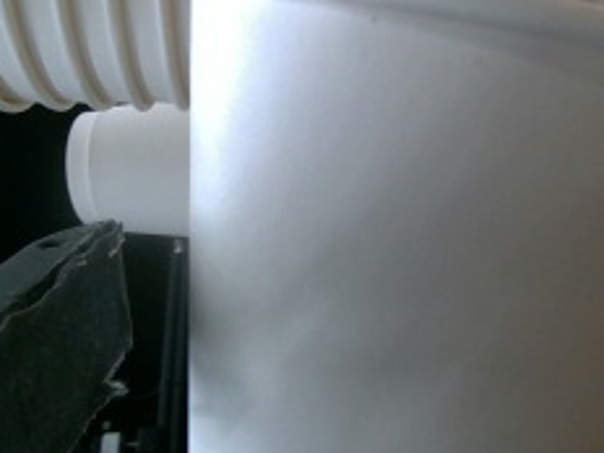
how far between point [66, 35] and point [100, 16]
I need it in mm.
11
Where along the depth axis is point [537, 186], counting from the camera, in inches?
1.9
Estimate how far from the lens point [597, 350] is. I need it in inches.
2.3
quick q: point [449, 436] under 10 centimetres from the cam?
Yes
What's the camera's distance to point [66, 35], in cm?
16.9
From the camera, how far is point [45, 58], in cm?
17.7
